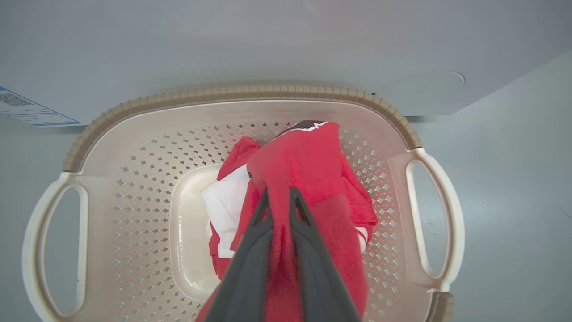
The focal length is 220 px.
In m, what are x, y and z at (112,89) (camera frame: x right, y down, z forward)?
(-0.160, -0.077, 0.195)

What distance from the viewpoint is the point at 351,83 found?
0.24 metres

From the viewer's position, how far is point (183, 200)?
26.6 cm

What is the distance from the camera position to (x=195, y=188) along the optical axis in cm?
27.1

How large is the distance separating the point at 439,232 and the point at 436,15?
1.216 feet

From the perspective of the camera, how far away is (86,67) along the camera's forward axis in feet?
0.54

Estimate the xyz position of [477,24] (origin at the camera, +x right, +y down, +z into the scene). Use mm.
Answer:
(147, -114, 158)

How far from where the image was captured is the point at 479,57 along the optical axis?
7.77 inches

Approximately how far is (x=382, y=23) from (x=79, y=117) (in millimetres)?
312

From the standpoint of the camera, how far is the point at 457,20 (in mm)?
156

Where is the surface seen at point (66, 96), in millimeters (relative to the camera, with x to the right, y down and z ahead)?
(-205, -72, 193)

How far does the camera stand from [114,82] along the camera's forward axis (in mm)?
186

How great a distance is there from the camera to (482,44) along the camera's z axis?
18.0cm

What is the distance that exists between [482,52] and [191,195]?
336 mm

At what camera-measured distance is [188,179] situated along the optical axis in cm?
26.9
